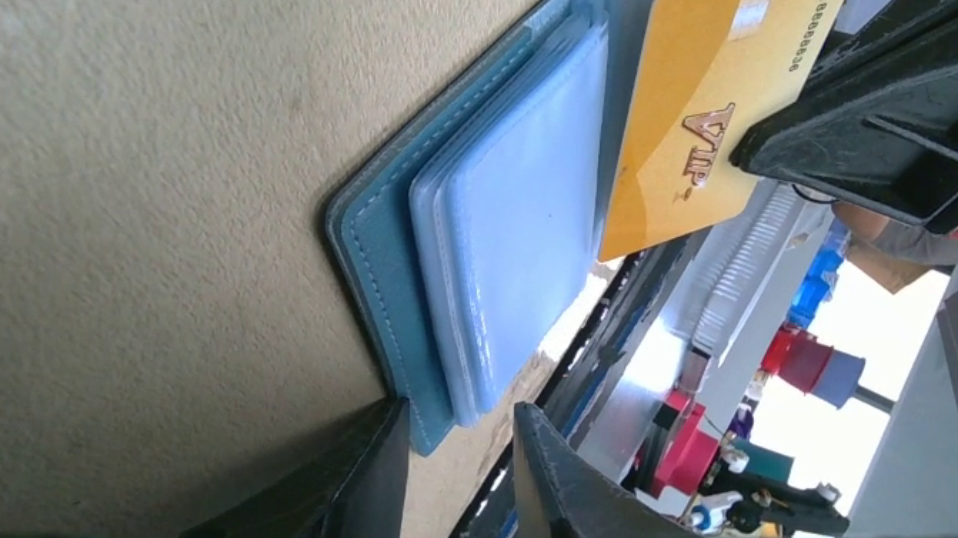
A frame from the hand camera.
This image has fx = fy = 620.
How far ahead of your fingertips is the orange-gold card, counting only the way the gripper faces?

2.2in.

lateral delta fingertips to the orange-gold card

Right 2.5in.

